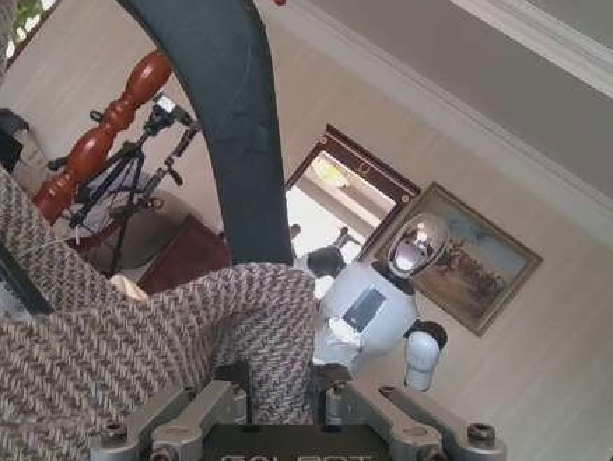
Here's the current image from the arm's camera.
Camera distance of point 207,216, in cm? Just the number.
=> 367.7
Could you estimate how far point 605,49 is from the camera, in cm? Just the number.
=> 257.6
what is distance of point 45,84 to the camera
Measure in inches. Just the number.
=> 160.1
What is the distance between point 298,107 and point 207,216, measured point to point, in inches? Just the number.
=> 38.2
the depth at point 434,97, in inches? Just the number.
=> 146.3
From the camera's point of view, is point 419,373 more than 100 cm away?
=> yes
